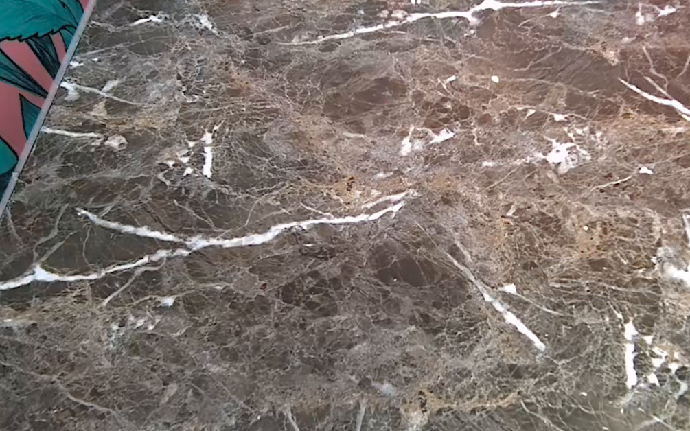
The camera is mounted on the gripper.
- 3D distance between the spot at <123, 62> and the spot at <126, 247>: 16.8 centimetres.
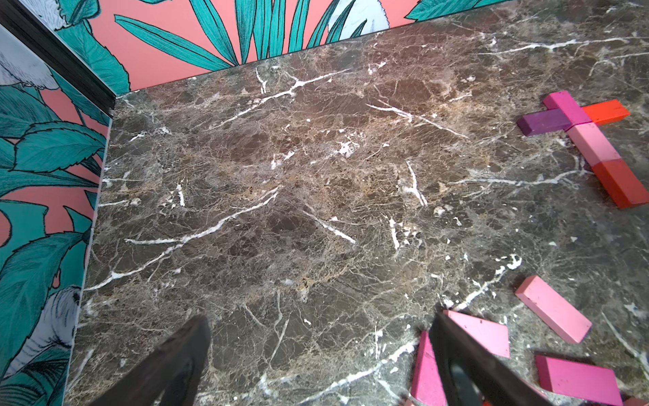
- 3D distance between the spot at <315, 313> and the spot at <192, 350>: 21.2 centimetres.
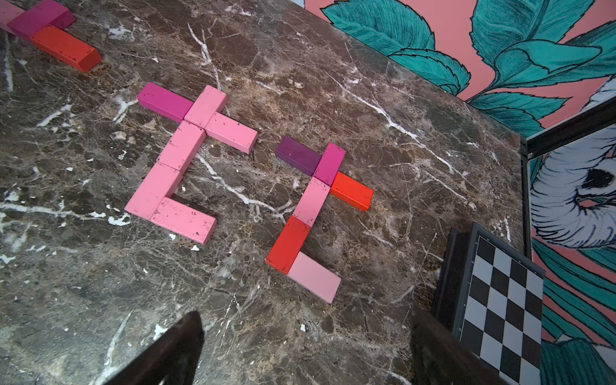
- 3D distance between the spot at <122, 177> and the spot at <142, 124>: 7.0 centimetres.
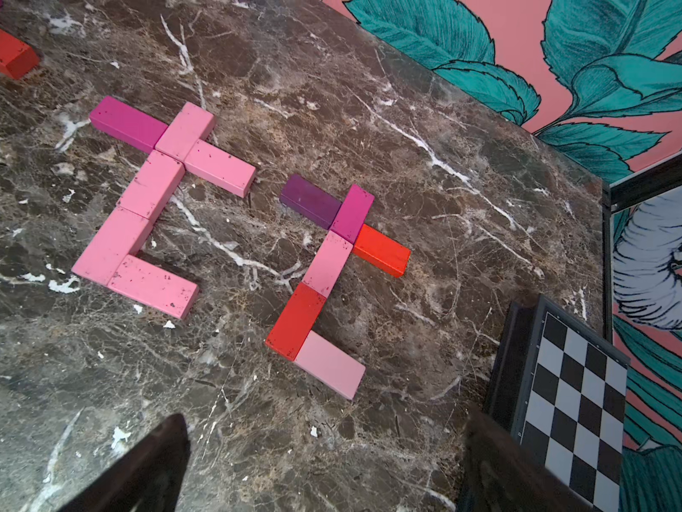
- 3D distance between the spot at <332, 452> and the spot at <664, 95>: 59.7 centimetres.
